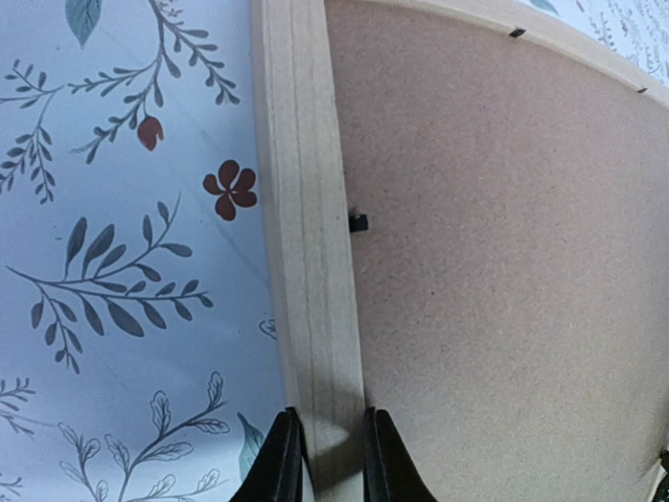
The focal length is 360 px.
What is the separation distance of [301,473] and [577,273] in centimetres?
14.2

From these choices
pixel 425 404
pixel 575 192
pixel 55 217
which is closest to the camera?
pixel 55 217

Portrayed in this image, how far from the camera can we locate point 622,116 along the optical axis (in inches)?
5.95

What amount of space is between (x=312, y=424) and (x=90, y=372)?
0.229ft

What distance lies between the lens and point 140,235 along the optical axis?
0.094m

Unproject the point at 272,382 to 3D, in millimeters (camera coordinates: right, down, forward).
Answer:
(-19, 43, 107)

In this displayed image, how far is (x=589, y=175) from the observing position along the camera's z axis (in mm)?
138

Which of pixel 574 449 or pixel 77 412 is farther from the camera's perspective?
pixel 574 449

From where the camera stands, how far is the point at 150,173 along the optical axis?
0.311ft

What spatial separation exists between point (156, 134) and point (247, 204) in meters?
0.036

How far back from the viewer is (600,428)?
15.0 centimetres

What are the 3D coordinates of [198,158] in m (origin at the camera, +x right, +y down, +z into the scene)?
(-0.040, -0.026, 0.099)

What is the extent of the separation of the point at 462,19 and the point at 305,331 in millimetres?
131

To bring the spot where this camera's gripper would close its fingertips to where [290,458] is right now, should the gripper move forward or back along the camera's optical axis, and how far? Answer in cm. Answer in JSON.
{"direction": "back", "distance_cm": 2.6}

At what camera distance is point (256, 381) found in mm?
105

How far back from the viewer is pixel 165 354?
96mm

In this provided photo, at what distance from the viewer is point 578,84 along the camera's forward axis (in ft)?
0.452

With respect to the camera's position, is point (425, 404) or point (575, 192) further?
point (575, 192)

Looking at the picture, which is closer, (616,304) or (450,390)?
(450,390)

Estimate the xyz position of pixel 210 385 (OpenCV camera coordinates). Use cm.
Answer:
(-3.7, 4.3, 10.1)

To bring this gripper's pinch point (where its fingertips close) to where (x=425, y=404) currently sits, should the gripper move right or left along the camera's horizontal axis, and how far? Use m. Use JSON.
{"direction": "right", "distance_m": 0.032}

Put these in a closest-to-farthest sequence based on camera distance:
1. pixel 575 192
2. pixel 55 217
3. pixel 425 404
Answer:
pixel 55 217 < pixel 425 404 < pixel 575 192

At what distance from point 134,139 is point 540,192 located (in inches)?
5.86

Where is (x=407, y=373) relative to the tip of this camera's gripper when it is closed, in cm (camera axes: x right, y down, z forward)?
(2.5, -1.0, 1.7)

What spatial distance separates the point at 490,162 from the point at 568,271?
0.205 feet

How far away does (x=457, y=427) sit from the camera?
11.7 cm

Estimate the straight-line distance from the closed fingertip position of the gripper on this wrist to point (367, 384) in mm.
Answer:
19
